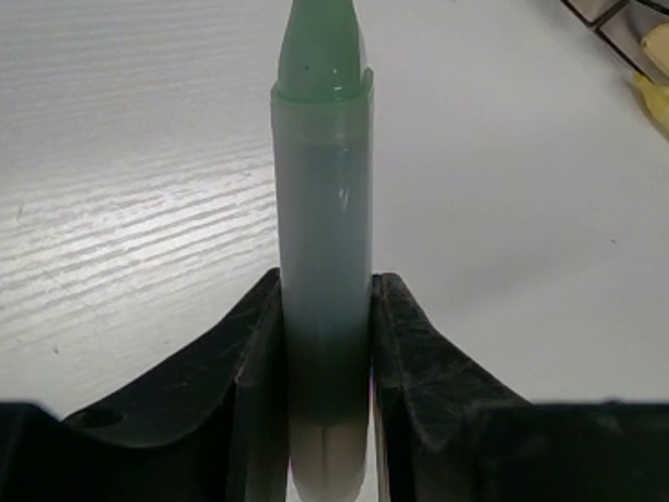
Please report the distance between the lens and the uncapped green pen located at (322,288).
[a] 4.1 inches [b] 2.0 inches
a
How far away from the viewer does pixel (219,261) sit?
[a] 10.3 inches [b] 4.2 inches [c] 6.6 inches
a
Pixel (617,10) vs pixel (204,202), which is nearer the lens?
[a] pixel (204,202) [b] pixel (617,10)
a
